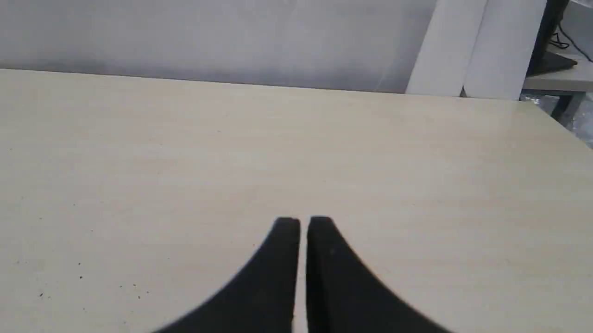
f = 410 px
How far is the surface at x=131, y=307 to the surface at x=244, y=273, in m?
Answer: Approximately 0.253 m.
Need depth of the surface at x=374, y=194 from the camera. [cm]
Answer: Approximately 44.6 cm.
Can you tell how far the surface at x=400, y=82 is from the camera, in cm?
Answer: Approximately 69.0 cm.
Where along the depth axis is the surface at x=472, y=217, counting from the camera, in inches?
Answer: Approximately 16.8 in.
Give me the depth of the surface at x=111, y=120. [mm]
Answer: Approximately 523 mm.
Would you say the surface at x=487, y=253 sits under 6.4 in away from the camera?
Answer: No.
